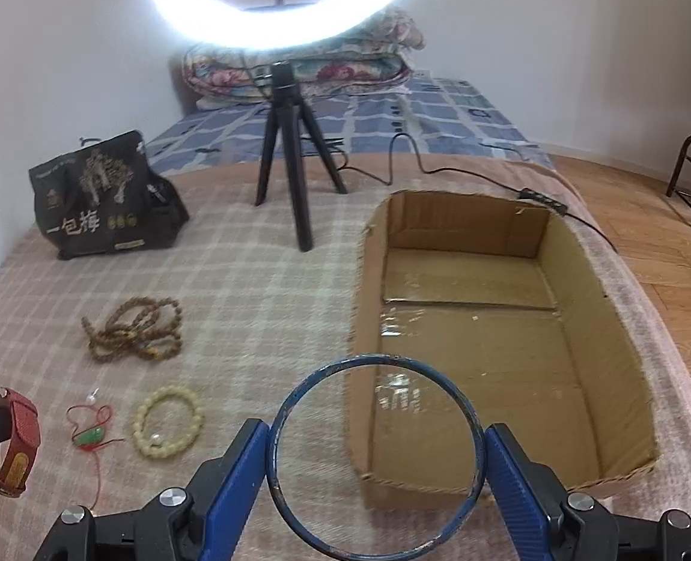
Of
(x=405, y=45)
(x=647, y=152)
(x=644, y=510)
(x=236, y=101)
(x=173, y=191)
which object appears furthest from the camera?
(x=647, y=152)

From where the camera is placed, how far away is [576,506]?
5.7 centimetres

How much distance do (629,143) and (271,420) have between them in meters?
2.030

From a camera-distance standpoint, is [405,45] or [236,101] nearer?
[405,45]

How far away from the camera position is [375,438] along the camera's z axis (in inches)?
8.36

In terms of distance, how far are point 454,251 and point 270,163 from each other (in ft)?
0.800

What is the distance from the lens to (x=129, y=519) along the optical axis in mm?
60

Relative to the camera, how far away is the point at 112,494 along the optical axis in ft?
0.616

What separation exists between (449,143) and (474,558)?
0.672 metres

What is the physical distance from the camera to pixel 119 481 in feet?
0.643

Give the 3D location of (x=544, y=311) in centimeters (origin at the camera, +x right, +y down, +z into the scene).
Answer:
(17.0, 2.3, 28.4)

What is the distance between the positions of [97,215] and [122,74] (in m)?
0.665

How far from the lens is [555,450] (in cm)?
18.7

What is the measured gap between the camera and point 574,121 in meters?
1.396

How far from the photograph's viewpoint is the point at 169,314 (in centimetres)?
32.2

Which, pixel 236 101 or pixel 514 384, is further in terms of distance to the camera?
pixel 236 101

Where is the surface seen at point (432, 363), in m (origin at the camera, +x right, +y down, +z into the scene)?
(0.062, 0.058, 0.254)

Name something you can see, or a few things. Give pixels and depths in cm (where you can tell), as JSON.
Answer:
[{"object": "open cardboard box", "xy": [628, 367], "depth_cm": 17.5}, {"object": "black tripod", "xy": [294, 166], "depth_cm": 37.3}, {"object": "cream bead bracelet", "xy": [169, 430]}, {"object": "cable", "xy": [465, 171]}, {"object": "blue bangle", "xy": [377, 358]}, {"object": "green pendant", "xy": [91, 436], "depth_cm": 22.1}]
